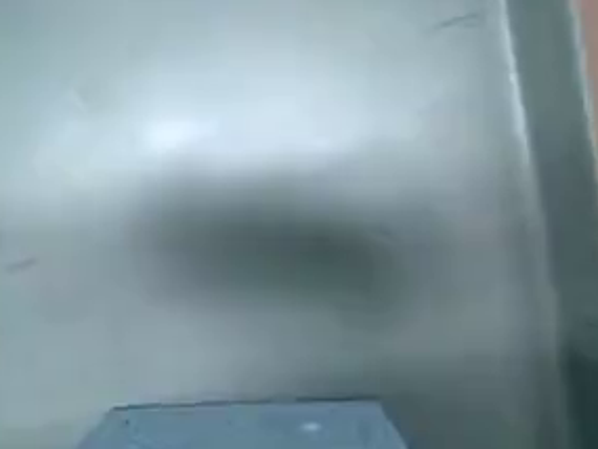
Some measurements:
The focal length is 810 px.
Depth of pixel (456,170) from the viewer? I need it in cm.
~18.5 cm
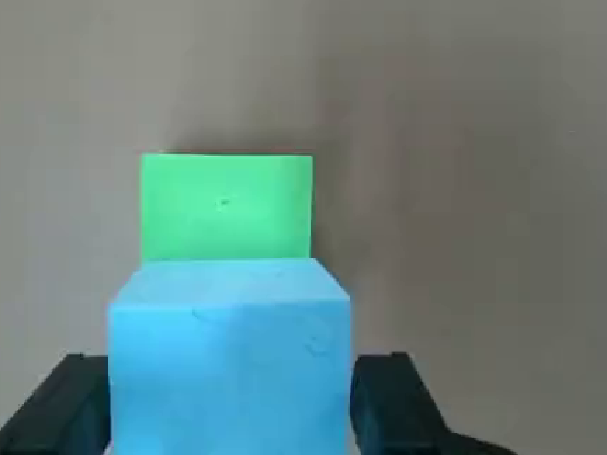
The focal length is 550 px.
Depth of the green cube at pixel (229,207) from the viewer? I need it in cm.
~19.5 cm
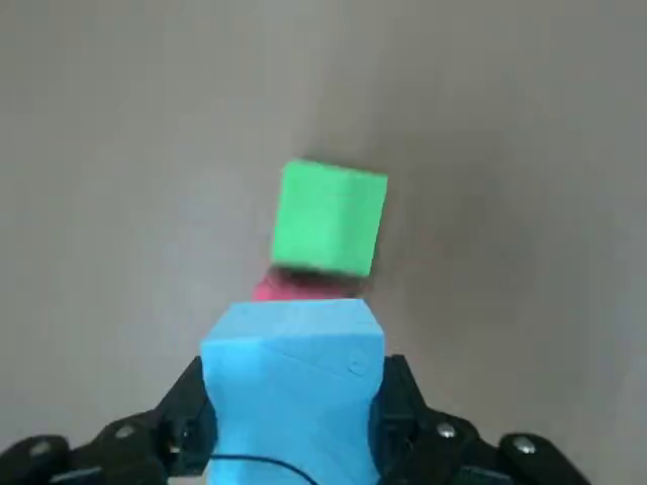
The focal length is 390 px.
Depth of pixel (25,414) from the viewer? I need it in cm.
~29.7 cm
